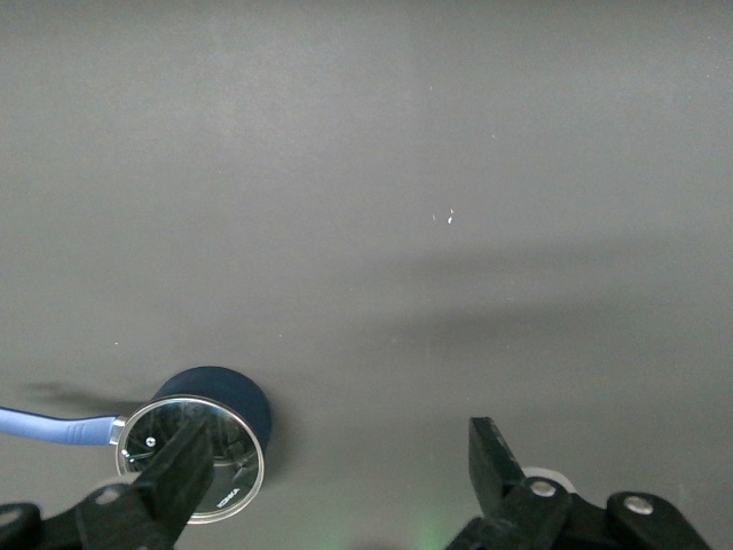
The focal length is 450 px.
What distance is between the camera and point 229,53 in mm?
471

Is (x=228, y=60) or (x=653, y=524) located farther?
(x=228, y=60)

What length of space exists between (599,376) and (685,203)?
238mm

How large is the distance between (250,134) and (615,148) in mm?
415

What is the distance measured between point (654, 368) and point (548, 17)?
0.452m

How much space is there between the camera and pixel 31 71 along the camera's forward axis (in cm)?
47.3

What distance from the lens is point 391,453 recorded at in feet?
2.006

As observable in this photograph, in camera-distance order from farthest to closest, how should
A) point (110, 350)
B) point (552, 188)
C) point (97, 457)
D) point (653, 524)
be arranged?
point (97, 457) → point (110, 350) → point (552, 188) → point (653, 524)

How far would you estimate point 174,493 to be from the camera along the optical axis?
0.401 feet

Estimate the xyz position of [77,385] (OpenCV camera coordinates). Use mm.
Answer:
(-384, 139, 577)

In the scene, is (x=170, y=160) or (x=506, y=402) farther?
(x=506, y=402)

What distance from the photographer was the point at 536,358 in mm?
574

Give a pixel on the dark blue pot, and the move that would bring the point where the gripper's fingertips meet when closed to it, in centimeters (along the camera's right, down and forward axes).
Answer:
(222, 390), offset (-16.8, 7.1, 37.1)

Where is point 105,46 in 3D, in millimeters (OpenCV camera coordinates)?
(-281, -248, 467)

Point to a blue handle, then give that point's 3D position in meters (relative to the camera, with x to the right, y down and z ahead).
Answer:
(52, 425), at (-0.358, 0.164, 0.495)

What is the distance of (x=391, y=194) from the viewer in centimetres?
51.5

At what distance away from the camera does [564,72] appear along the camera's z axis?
0.481 m

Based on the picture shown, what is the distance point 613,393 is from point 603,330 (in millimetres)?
95

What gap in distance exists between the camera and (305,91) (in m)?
0.482
